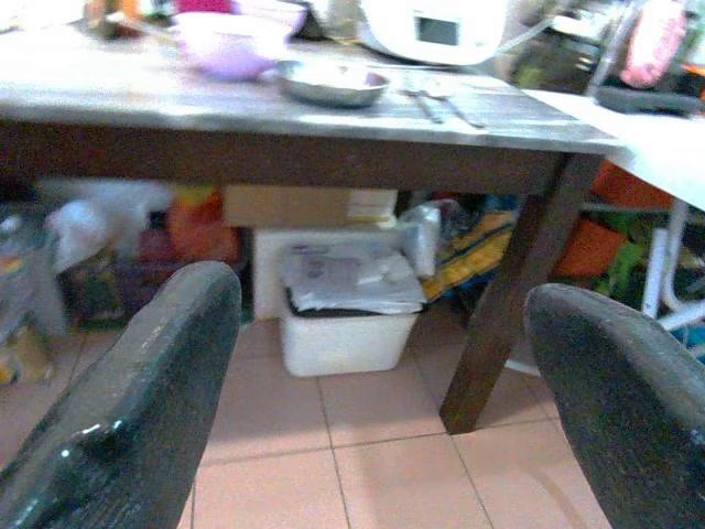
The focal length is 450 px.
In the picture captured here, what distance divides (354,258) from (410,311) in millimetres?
192

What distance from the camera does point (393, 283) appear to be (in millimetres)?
1067

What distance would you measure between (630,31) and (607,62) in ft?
0.211

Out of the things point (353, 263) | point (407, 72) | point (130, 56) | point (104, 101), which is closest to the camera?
point (104, 101)

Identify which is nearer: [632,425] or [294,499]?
[632,425]

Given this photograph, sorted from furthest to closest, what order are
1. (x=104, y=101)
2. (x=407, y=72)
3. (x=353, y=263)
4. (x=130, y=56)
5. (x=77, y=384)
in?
(x=353, y=263) → (x=407, y=72) → (x=130, y=56) → (x=104, y=101) → (x=77, y=384)

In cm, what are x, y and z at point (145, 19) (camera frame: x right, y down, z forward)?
(-42.0, -49.3, 88.4)

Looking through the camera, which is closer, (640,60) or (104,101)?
(104,101)

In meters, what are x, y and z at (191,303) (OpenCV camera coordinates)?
(-0.029, 0.006, 0.078)

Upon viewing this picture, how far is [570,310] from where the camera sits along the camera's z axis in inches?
3.45

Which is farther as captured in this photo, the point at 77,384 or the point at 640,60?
the point at 640,60

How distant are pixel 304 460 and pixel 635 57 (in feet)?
3.419

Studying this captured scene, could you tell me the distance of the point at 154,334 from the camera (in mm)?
69

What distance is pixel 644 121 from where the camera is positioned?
2.584 feet

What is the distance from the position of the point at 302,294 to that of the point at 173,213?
1.407 feet

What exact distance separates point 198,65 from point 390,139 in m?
0.278

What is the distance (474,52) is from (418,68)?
13.1cm

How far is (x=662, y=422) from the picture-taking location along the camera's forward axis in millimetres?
62

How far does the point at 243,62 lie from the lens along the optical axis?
1.941 ft

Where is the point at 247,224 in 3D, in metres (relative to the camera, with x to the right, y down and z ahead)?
(-0.253, -0.098, 1.034)

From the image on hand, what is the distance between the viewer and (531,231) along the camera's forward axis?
2.403 feet

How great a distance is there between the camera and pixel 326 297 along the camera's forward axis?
38.76 inches

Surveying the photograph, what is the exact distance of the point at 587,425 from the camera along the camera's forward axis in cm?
8.1
